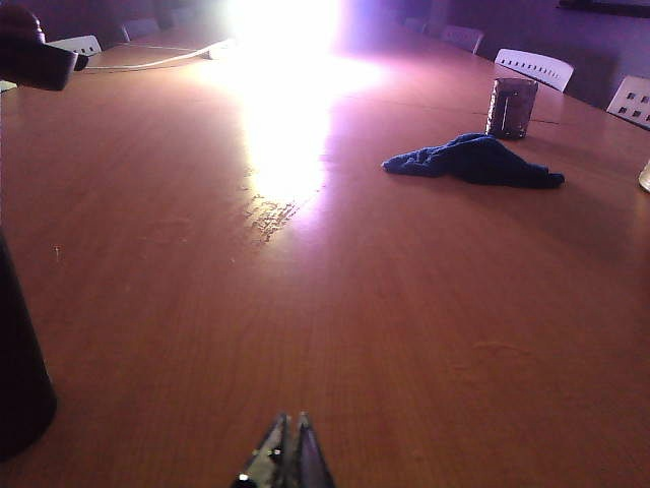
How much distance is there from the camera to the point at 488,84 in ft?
3.696

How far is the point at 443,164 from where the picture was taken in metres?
0.621

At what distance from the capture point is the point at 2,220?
1.635ft

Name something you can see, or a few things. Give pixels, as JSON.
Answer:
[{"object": "blue cloth", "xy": [472, 160]}, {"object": "small dark cup", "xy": [511, 107]}]

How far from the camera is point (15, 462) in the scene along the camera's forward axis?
0.248m

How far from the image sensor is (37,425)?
0.263 meters

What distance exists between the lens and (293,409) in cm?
28.0

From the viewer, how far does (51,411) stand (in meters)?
0.274
